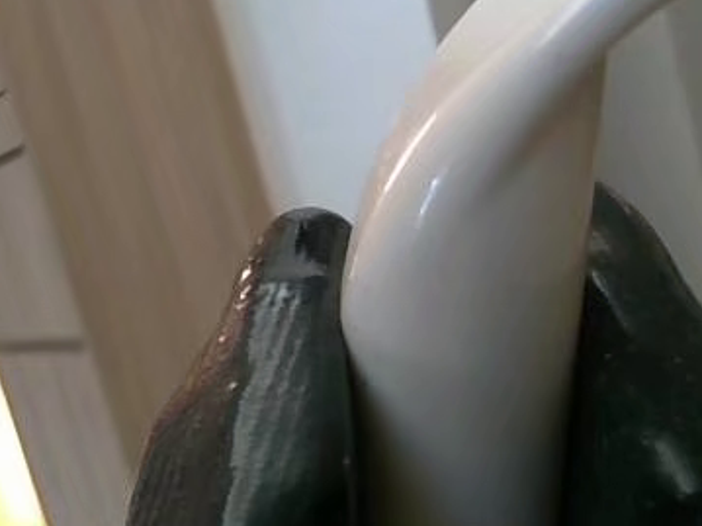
Is the separation between point column 571, row 440 and the camera under 0.044 metres? No.
What's the distance to point column 460, row 370 from the camera position in m? Just the number. 0.064
Estimate the distance that separates the white curved broom grip at column 507, row 249 and point column 317, row 356. (Unit: m) Just the number. 0.017
Let me know the depth of the white curved broom grip at column 507, row 249. (Unit: m) Just the number. 0.061
